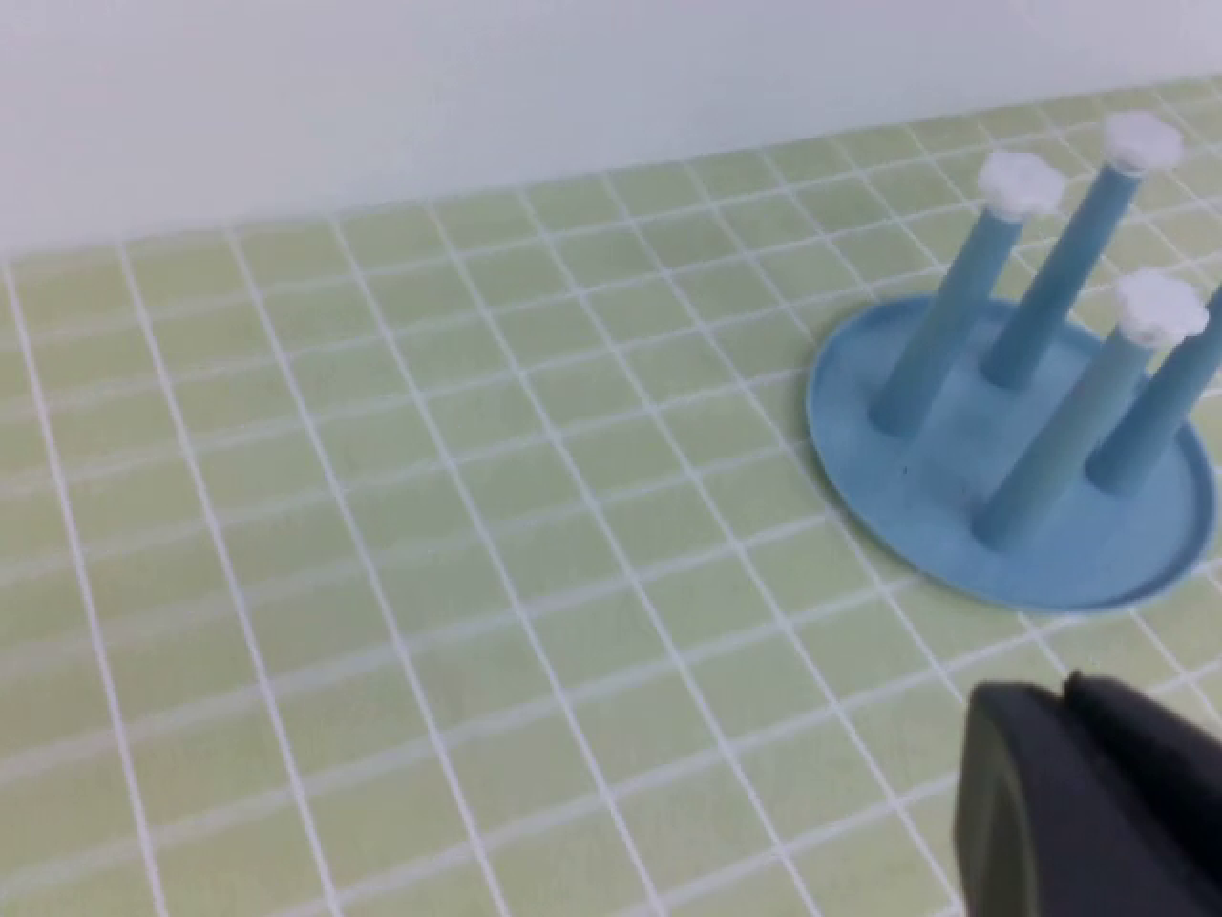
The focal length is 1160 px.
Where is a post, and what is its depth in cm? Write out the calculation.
Location: (1020, 186)
Opposite edges: (895, 434), (1034, 156)
Size in pixels = √((1034 - 895)² + (434 - 156)²) = 311 px
True size ≈ 12.9 cm
Distance from the camera = focal length · true size / size in pixels = 1160 · 12.9 / 311 = 48.1 cm
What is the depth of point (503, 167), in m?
0.589
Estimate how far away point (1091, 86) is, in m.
0.732
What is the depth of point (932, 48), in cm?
65.0
